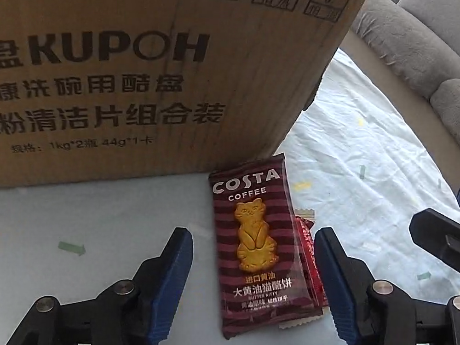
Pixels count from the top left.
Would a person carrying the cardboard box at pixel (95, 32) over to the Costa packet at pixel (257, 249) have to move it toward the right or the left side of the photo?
Right
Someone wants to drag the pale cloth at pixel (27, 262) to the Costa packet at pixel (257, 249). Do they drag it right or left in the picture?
Right
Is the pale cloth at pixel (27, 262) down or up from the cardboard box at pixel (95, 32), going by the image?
Down
